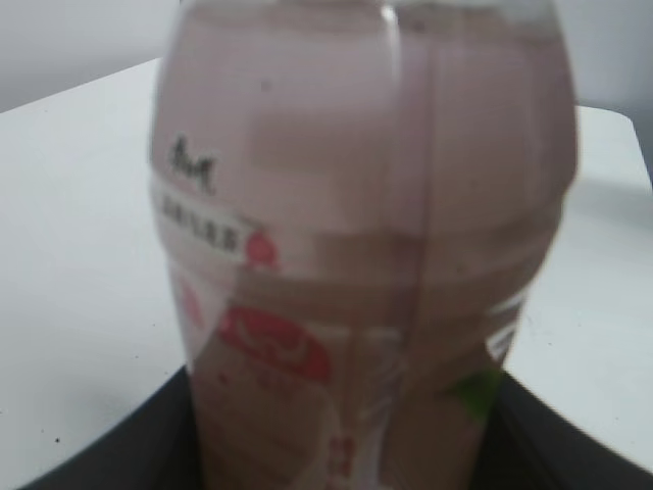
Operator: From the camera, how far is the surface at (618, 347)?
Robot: 22.5 cm
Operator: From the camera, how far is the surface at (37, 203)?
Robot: 28.9 cm
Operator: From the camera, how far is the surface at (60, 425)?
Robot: 18.4 cm
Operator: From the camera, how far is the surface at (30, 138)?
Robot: 34.5 cm
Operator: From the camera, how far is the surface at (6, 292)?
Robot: 23.3 cm
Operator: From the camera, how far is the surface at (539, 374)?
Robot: 21.3 cm
